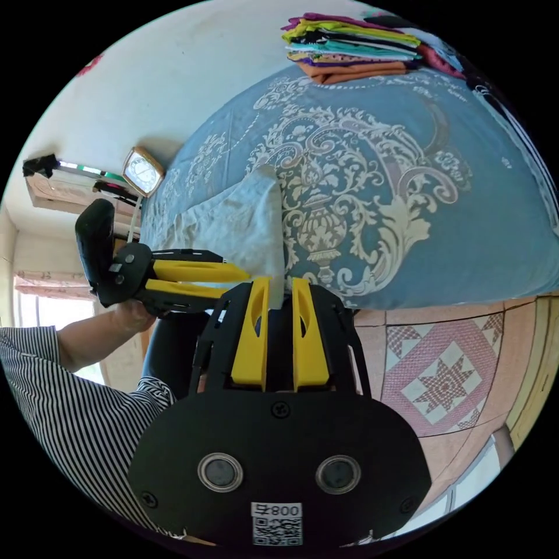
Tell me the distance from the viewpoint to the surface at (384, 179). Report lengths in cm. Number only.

24.3

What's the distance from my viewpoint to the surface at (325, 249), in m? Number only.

0.297

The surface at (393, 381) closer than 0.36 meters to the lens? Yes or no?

No.

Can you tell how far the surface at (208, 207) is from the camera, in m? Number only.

0.513

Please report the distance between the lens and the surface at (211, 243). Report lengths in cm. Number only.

46.9

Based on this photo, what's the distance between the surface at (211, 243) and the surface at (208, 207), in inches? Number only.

6.2

